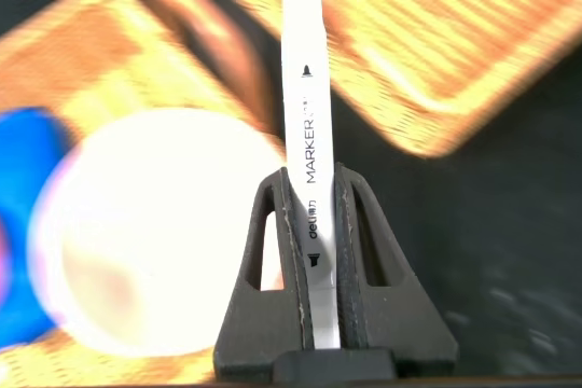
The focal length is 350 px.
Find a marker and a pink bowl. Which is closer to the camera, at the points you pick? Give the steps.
Marker: at (309, 183), depth ~ 10.7 cm
Pink bowl: at (158, 237), depth ~ 26.4 cm
Comparison: 10.7 < 26.4
Closer: marker
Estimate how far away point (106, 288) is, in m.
0.222
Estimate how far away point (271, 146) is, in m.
0.218
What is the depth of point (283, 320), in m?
0.070
